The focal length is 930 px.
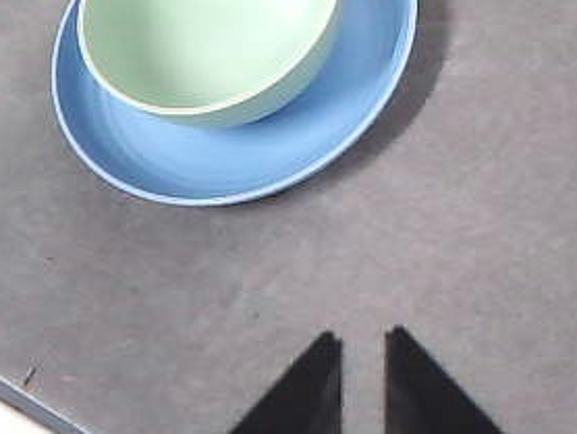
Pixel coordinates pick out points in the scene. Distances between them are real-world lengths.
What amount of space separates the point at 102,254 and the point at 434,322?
0.17 meters

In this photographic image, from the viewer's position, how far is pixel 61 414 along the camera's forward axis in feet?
1.51

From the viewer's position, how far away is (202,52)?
0.50 meters

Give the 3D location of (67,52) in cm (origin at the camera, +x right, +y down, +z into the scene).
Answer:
(-12.0, -8.9, 51.3)

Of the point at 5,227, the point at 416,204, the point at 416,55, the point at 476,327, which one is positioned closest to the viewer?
the point at 476,327

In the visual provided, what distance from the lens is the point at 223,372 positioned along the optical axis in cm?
44.2

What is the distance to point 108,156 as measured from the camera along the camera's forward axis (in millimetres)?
483

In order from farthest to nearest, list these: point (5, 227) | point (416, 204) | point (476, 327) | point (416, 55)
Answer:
1. point (5, 227)
2. point (416, 55)
3. point (416, 204)
4. point (476, 327)

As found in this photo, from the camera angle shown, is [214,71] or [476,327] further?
[214,71]

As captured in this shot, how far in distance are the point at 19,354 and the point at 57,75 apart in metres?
0.14

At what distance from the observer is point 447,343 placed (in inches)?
16.27

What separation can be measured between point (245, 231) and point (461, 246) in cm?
10.7

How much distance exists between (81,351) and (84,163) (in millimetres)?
104

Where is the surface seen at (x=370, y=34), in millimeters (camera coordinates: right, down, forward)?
(42, -95, 477)

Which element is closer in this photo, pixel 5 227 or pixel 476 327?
pixel 476 327

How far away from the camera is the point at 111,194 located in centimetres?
49.8

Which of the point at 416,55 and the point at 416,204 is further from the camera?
the point at 416,55

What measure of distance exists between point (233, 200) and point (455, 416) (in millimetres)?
351

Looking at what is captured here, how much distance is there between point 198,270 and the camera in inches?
18.34

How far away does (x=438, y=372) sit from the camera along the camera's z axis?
109 mm

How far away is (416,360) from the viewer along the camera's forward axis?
113mm

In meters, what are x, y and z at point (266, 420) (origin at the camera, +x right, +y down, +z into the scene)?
(-0.002, 0.021, 0.099)

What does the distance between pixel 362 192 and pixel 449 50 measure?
8.7 centimetres
